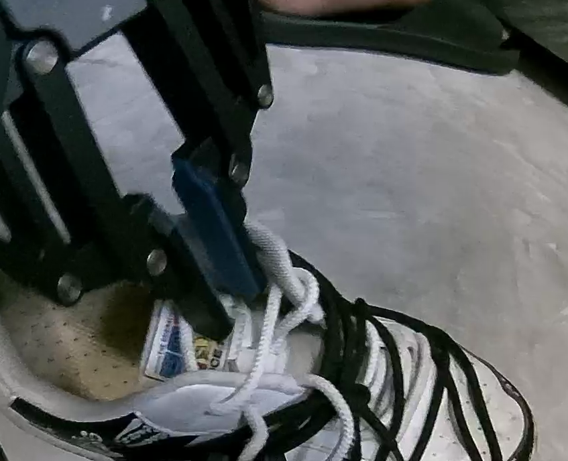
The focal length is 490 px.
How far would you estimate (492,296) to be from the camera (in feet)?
1.052

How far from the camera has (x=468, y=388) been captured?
8.62 inches

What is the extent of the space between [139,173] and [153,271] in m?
0.202

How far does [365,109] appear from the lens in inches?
15.42

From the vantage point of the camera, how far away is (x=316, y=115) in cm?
37.8

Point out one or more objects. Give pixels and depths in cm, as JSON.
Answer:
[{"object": "floor", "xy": [447, 211], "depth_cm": 35.1}]

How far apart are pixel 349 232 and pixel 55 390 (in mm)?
215

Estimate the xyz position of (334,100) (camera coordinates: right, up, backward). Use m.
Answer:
(0.041, 0.106, -0.391)

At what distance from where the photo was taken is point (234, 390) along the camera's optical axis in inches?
5.97

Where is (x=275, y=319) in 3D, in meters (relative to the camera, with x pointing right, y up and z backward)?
(-0.003, -0.032, -0.175)

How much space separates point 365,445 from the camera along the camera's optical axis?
188 mm

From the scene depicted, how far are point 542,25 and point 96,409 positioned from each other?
48.3cm

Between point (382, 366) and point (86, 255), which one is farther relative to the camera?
point (382, 366)

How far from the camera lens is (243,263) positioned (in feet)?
0.531

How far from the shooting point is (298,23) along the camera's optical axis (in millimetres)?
402

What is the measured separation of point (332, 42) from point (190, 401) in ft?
1.186

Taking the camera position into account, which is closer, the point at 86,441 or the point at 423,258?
the point at 86,441

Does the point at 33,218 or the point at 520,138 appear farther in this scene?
the point at 520,138
